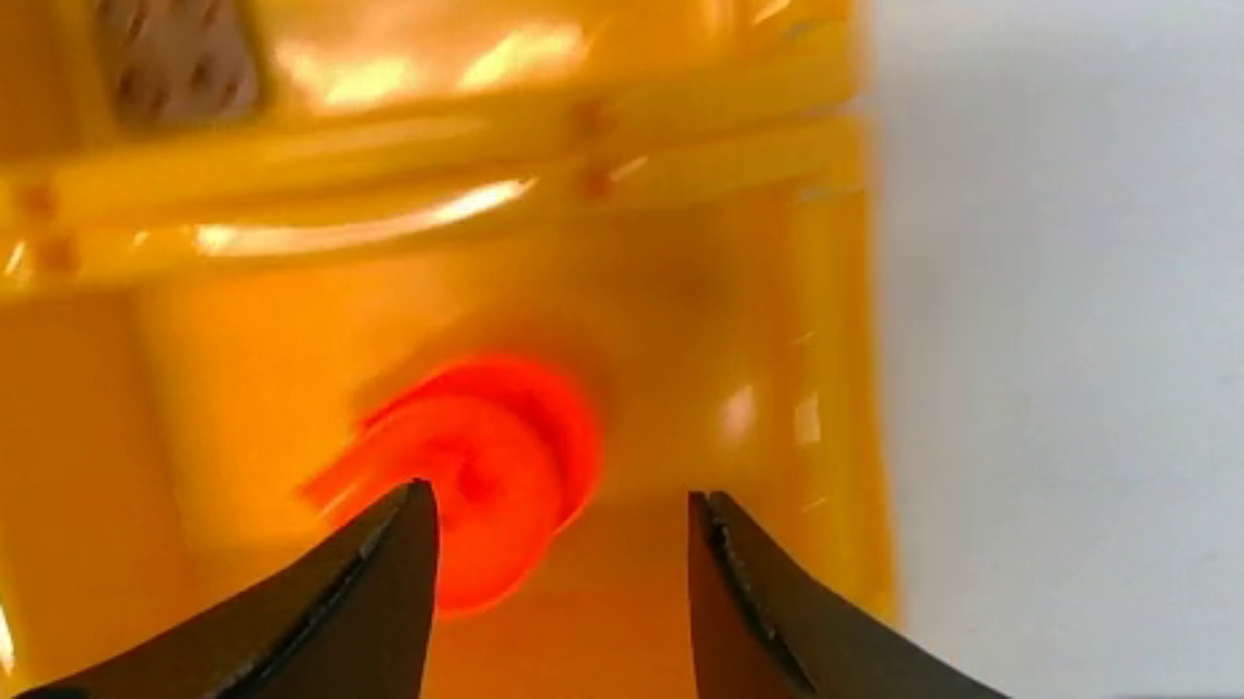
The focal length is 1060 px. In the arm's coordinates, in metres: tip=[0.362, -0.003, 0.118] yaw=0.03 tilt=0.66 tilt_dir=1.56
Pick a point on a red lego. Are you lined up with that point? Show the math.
Red lego: at (476, 487)
Going straight down, the gripper lands at: (565, 374)
Gap right in the picture ~ -0.019 m
Gap up in the picture ~ -0.022 m
Picture right, in the arm's axes = (cos(yaw), sin(yaw)) = (cos(0.03), sin(0.03)) = (1.000, 0.030)
Picture up, in the arm's axes = (-sin(yaw), cos(yaw)) = (-0.030, 1.000)
Move = gap right * picture right + gap up * picture up = -0.019 * (1.000, 0.030) + (-0.022) * (-0.030, 1.000) = (-0.018, -0.023) m
Target = tip + move = (0.362, -0.003) + (-0.018, -0.023) = (0.344, -0.026) m
Length of the move = sqrt((-0.018)**2 + (-0.023)**2) = 0.029 m
Lined up (within 0.02 m)? 0.029 >= 0.02, so no
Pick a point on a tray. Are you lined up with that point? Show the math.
Tray: at (821, 163)
Going straight down, the gripper lands at: (565, 374)
Gap right in the picture ~ 0.048 m
Gap up in the picture ~ 0.048 m
Picture right, in the arm's axes = (cos(yaw), sin(yaw)) = (cos(0.03), sin(0.03)) = (1.000, 0.030)
Picture up, in the arm's axes = (-sin(yaw), cos(yaw)) = (-0.030, 1.000)
Move = gap right * picture right + gap up * picture up = 0.048 * (1.000, 0.030) + 0.048 * (-0.030, 1.000) = (0.047, 0.049) m
Target = tip + move = (0.362, -0.003) + (0.047, 0.049) = (0.409, 0.046) m
Length of the move = sqrt(0.047**2 + 0.049**2) = 0.068 m
Lined up (within 0.02 m)? 0.068 >= 0.02, so no
